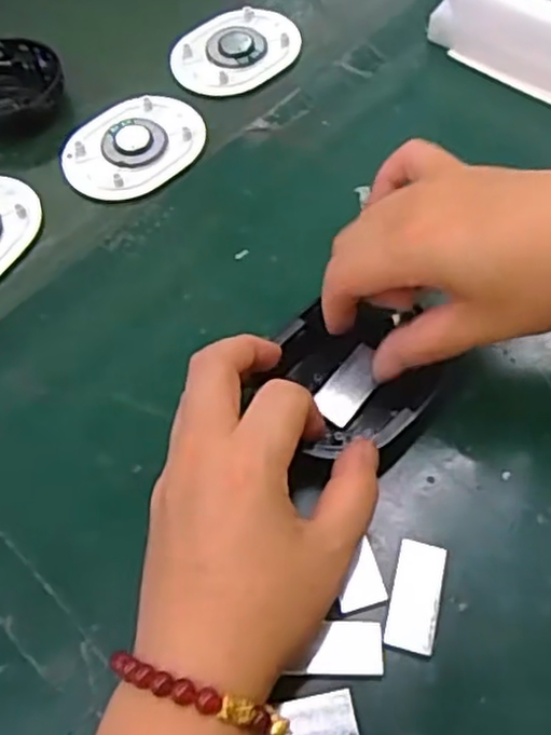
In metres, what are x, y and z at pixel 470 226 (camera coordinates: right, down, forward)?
(0.074, -0.054, 0.282)

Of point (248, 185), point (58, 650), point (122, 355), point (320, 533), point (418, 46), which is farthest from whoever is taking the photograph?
point (418, 46)

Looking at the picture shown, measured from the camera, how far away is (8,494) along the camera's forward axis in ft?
1.12

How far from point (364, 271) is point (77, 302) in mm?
163

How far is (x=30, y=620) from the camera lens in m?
0.32

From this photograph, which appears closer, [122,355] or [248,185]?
[122,355]

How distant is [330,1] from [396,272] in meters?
0.30

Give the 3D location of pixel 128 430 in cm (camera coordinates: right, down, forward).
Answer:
(-6.9, 2.9, 35.4)

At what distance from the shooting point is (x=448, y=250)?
0.940 ft

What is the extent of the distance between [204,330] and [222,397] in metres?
0.09

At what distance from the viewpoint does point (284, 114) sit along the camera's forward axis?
0.45 m

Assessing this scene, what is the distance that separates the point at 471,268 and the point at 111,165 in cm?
24.3

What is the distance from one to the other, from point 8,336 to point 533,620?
27.7 centimetres

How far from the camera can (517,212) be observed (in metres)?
0.28

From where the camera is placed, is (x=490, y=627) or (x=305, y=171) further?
(x=305, y=171)

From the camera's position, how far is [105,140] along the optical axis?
447 mm

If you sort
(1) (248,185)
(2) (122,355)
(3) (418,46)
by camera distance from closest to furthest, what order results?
1. (2) (122,355)
2. (1) (248,185)
3. (3) (418,46)

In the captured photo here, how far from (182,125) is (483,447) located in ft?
0.87

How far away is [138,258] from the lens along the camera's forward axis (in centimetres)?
40.0

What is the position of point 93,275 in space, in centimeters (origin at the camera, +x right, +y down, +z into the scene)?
(-9.8, -4.9, 39.6)

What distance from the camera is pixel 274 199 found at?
1.388ft

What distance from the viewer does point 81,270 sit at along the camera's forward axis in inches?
15.62

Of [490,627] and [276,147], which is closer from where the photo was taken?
[490,627]
